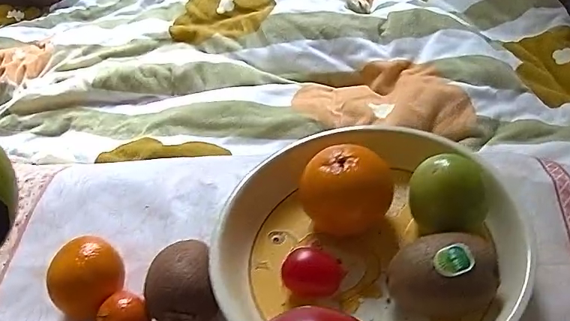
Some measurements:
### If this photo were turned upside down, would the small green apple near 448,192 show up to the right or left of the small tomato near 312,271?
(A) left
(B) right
(A) left

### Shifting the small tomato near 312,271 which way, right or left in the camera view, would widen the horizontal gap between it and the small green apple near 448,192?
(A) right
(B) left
(B) left

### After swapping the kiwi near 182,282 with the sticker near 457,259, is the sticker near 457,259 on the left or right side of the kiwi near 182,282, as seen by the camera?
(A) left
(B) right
(A) left

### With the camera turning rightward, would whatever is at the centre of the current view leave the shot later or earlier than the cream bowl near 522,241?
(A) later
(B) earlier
(B) earlier

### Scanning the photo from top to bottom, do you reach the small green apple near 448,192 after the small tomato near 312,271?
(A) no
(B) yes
(A) no

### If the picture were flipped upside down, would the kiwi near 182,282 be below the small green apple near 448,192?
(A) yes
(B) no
(B) no

